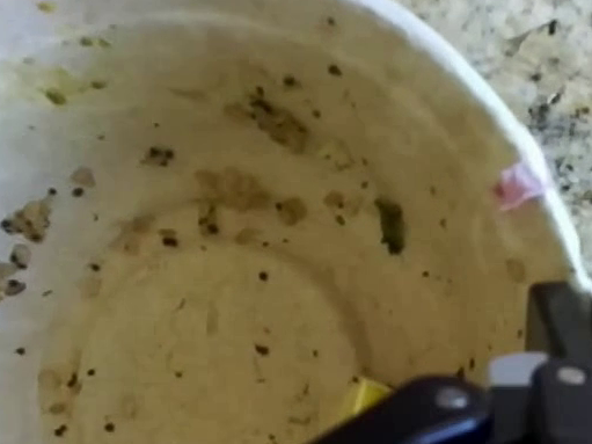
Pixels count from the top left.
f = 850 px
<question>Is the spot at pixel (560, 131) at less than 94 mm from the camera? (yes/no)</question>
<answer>no</answer>
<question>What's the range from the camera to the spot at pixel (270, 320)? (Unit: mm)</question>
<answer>about 219 mm</answer>
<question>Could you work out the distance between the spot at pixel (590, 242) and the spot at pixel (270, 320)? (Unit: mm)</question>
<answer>about 90 mm</answer>
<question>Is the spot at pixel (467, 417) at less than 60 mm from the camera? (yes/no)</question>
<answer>no</answer>
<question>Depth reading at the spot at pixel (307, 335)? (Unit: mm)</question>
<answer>about 217 mm</answer>
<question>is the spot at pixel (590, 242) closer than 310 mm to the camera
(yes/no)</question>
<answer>yes</answer>
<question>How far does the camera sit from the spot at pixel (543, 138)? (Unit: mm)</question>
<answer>about 236 mm</answer>
